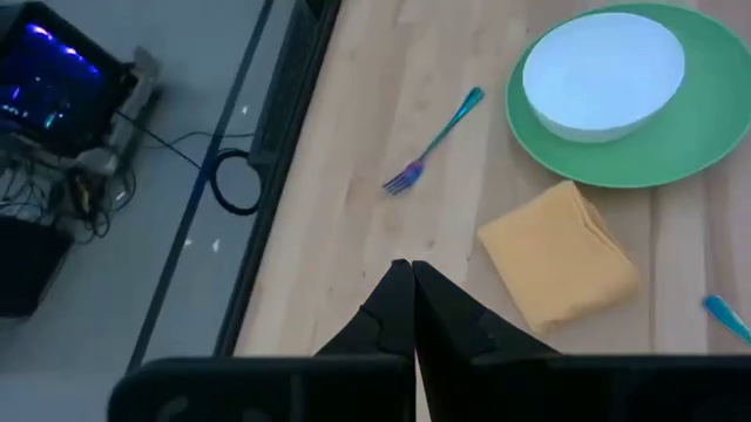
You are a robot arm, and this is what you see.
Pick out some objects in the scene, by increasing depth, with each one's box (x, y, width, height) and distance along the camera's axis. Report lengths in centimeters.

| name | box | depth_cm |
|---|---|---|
| teal utensil handle | [703, 295, 48, 51] | 36.9 |
| folded yellow cloth | [479, 182, 159, 152] | 38.9 |
| green plate | [506, 4, 245, 184] | 41.8 |
| white bowl | [523, 13, 162, 129] | 43.6 |
| iridescent fork | [383, 87, 102, 108] | 53.0 |
| teal utensil handle | [419, 87, 66, 74] | 54.1 |

